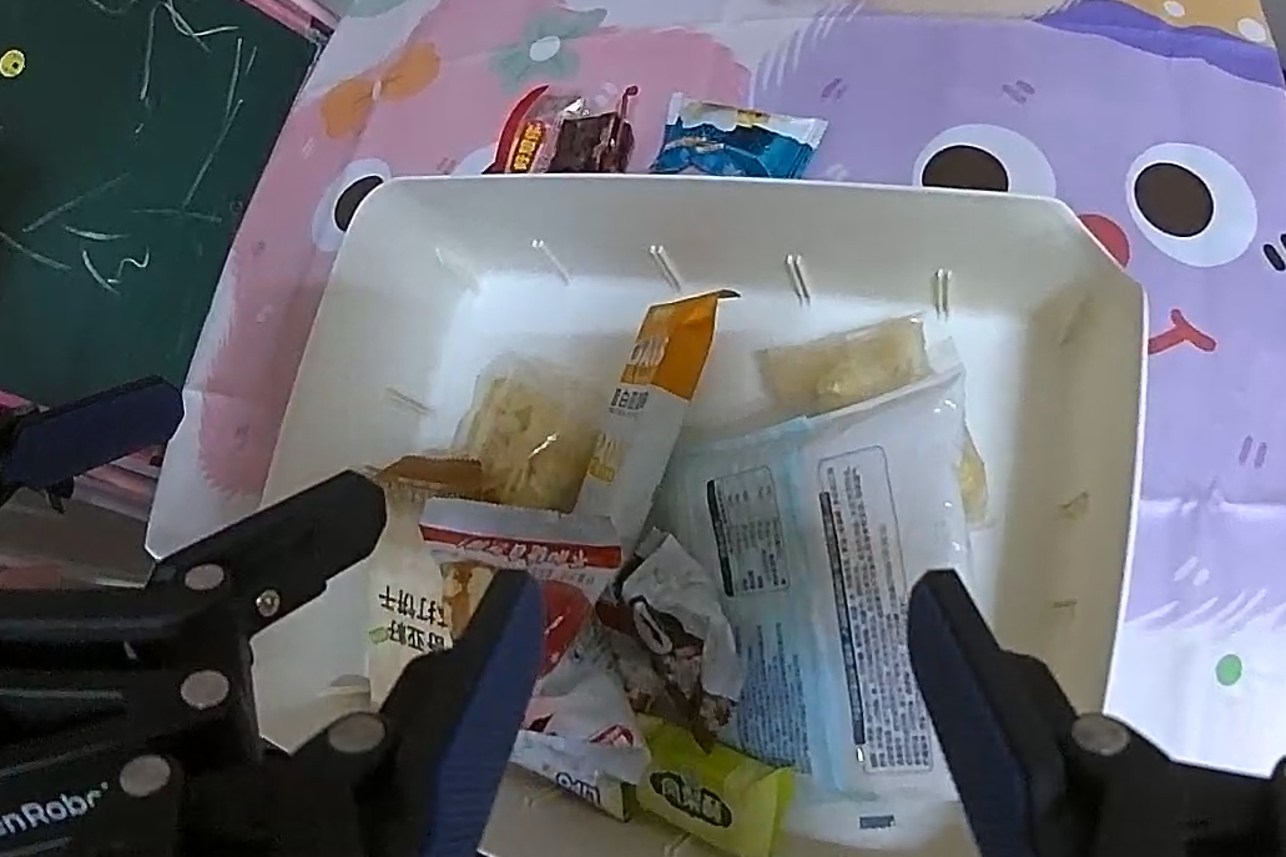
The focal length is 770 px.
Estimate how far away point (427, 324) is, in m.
0.357
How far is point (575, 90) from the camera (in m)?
0.413
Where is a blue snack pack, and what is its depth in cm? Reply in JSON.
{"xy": [711, 136], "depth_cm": 34.5}
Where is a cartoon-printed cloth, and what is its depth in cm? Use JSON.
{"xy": [1113, 80], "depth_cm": 32.6}
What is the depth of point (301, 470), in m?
0.289
